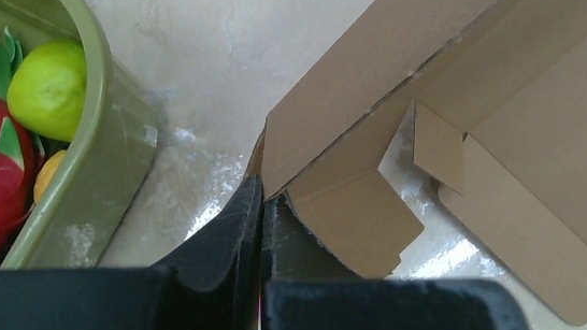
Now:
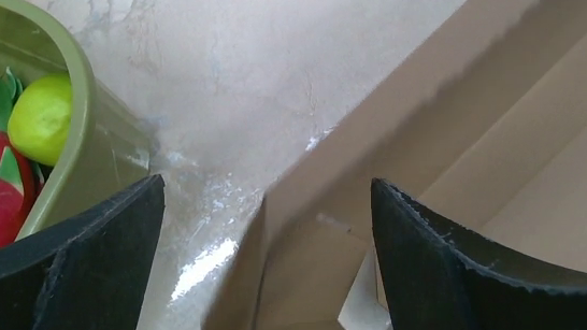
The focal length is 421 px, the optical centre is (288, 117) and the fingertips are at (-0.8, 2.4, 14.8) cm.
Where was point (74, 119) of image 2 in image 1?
[90, 92]
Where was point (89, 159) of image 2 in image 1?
[105, 134]
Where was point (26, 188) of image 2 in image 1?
[26, 163]
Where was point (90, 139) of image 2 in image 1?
[106, 113]
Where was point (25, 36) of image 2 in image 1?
out of view
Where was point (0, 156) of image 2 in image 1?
out of view
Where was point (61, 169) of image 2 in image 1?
[78, 144]
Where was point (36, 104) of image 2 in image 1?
[39, 72]
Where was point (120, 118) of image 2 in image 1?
[127, 90]
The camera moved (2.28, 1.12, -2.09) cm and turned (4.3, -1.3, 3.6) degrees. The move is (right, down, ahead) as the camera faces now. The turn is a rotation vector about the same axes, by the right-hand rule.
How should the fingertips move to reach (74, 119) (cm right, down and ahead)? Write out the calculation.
In image 1: (90, 92)
Lens distortion: small
Corrected for the turn = (90, 92) rotated by (-4.3, 1.3, -3.6) degrees = (101, 136)
Disparity in x = 101 − 74 = 27 px
Pixels from centre = 101 − 288 = -187 px
Depth = (focal length × move right − pixels from centre × move ahead) ÷ disparity = (421 × 2.28 − (-187) × (-2.09)) ÷ 27 = (959.88 − 390.83) ÷ 27 = 569.05 ÷ 27 = 21.1 cm
Right of the camera = (x − centre x) × depth ÷ focal length = (74 − 288) × 21.1 ÷ 421 = -10.7 cm
Down from the camera = (y − centre y) × depth ÷ focal length = (119 − 117) × 21.1 ÷ 421 = 0.1 cm
Offset = (right, down, depth) − fingertips = (-10.7, 0.1, 21.1) − (-0.8, 2.4, 14.8) = (-9.9, -2.3, 6.3) cm
Between the fingers? no
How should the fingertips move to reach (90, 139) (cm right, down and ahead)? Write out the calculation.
In image 1: (106, 113)
Lens distortion: small
Corrected for the turn = (106, 113) rotated by (-4.3, 1.3, -3.6) degrees = (118, 156)
Disparity in x = 118 − 90 = 28 px
Pixels from centre = 118 − 288 = -170 px
Depth = (focal length × move right − pixels from centre × move ahead) ÷ disparity = (421 × 2.28 − (-170) × (-2.09)) ÷ 28 = (959.88 − 355.3) ÷ 28 = 604.58 ÷ 28 = 21.6 cm
Right of the camera = (x − centre x) × depth ÷ focal length = (90 − 288) × 21.6 ÷ 421 = -10.2 cm
Down from the camera = (y − centre y) × depth ÷ focal length = (139 − 117) × 21.6 ÷ 421 = 1.1 cm
Offset = (right, down, depth) − fingertips = (-10.2, 1.1, 21.6) − (-0.8, 2.4, 14.8) = (-9.4, -1.3, 6.8) cm
Between the fingers? no
